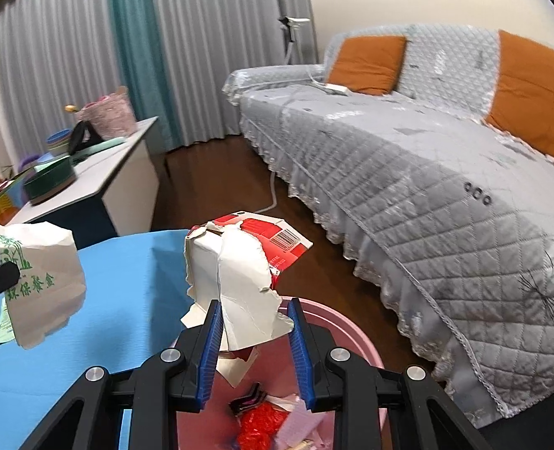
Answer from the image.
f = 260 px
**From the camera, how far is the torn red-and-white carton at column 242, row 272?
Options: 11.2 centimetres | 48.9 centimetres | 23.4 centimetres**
11.2 centimetres

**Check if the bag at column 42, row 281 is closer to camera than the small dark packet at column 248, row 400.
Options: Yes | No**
Yes

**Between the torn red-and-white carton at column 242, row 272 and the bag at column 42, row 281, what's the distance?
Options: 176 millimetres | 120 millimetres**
176 millimetres

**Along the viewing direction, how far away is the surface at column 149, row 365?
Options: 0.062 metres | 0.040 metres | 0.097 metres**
0.062 metres

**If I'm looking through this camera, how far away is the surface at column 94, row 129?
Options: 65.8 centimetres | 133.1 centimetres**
65.8 centimetres

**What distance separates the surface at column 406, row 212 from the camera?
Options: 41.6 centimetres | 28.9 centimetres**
41.6 centimetres

